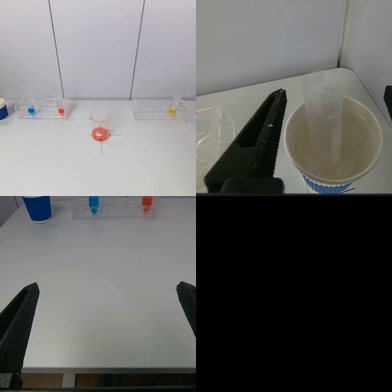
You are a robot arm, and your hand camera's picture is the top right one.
1. From the camera, how far is the point at 286,79?
12.5 inches
2. What's the depth to the point at 345,90?
11.3 inches
3. Depth reading at the point at 264,39?
10.9 inches
4. From the camera, how far is the point at 289,133?
5.7 inches
